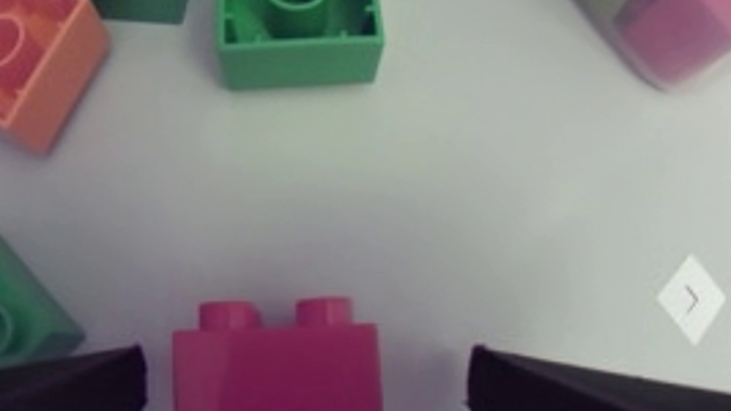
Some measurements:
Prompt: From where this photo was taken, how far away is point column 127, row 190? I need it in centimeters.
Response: 13

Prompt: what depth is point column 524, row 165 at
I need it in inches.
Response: 5

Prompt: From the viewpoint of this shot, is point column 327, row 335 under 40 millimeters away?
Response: No.

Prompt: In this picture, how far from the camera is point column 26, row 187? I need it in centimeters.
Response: 12

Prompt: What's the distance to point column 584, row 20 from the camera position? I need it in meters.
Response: 0.15

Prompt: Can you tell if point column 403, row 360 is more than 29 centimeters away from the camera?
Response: No.

